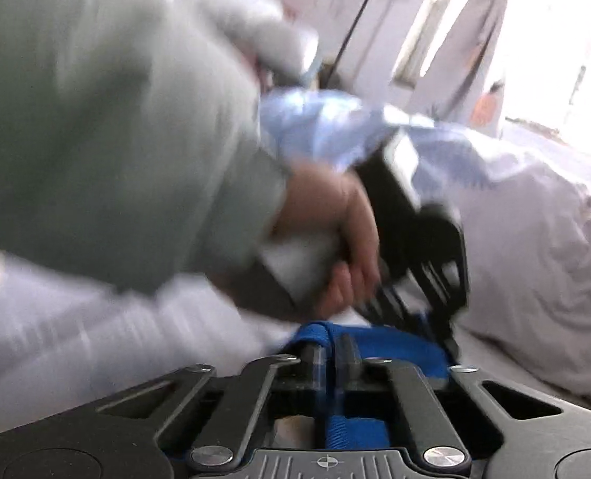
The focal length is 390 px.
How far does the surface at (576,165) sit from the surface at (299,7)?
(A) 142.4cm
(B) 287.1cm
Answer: A
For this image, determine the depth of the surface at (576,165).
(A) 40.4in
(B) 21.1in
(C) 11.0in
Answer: A
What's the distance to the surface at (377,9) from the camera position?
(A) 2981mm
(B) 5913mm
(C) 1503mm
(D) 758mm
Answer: C
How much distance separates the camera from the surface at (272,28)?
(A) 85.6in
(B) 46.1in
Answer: B
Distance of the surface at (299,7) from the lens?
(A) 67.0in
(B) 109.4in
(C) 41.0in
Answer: A
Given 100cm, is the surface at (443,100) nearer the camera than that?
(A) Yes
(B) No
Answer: B
